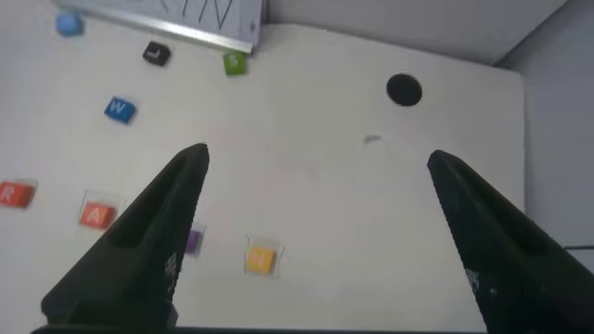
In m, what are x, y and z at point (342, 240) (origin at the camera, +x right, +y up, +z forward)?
(0.066, -0.097, 0.416)

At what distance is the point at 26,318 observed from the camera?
0.37m

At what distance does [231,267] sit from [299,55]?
34.1 centimetres

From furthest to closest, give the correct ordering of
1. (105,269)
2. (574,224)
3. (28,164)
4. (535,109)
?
(535,109), (28,164), (574,224), (105,269)

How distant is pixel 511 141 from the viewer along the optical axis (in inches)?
18.52

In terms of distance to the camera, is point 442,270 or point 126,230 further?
point 442,270

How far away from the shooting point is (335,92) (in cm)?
47.4

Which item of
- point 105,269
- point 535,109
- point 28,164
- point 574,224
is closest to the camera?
point 105,269

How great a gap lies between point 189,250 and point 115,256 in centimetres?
33.8

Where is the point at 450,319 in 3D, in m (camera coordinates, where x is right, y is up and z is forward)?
(0.207, -0.198, 0.397)

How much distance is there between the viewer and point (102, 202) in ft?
1.34

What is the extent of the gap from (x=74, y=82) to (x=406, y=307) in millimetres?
580

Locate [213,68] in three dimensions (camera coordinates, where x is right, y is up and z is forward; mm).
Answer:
(-129, 161, 473)

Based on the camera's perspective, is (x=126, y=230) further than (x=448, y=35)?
No

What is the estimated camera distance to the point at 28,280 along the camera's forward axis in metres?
0.38

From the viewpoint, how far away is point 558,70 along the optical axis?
43.5 cm

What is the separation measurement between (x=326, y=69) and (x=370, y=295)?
13.54 inches

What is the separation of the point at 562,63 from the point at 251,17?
1.495 ft

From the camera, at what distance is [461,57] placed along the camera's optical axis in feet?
1.68

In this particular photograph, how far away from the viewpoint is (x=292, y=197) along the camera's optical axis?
427 mm

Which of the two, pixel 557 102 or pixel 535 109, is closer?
pixel 557 102

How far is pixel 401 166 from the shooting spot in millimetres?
449

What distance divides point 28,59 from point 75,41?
0.239ft
